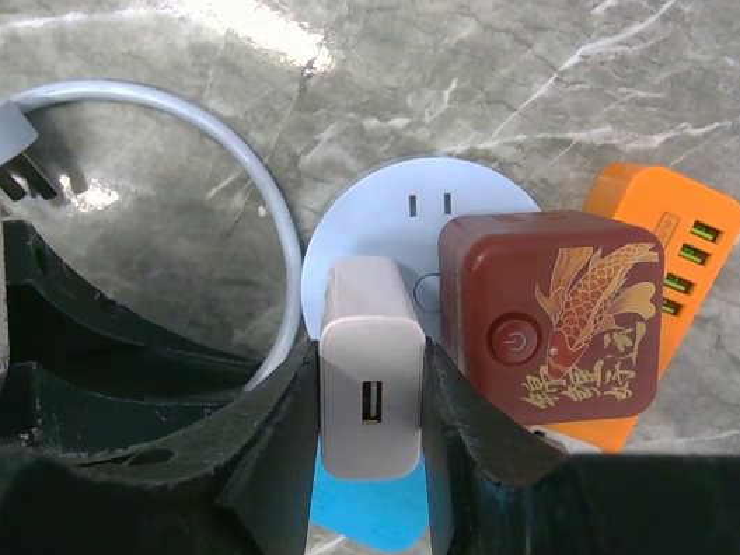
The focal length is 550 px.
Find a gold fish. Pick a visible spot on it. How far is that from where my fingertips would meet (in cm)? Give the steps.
Where the fingertips would meet: pixel (370, 355), depth: about 14.9 cm
Gold fish: pixel (580, 304), depth: about 15.0 cm
Ahead = object depth - fingertip depth = 15.0 - 14.9 = 0.1 cm
Right of the fingertips: about 5.7 cm
Down from the fingertips: about -1.4 cm
Straight-line distance = sqrt(ahead^2 + right^2 + down^2) = sqrt(0.1^2 + 5.7^2 + (-1.4)^2) = 5.9 cm
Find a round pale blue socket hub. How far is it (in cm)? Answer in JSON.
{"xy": [394, 213], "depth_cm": 20.0}
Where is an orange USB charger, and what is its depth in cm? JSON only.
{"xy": [695, 220], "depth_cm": 20.3}
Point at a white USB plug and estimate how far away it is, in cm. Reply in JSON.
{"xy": [372, 335], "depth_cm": 13.8}
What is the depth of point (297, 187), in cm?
22.5
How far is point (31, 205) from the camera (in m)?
0.222
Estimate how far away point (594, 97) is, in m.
0.222
